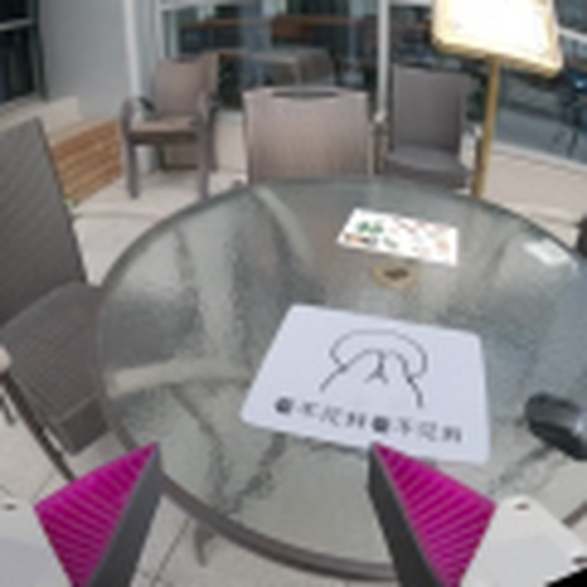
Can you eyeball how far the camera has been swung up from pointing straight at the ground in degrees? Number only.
54
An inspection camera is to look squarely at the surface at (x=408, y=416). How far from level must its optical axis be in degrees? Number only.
89
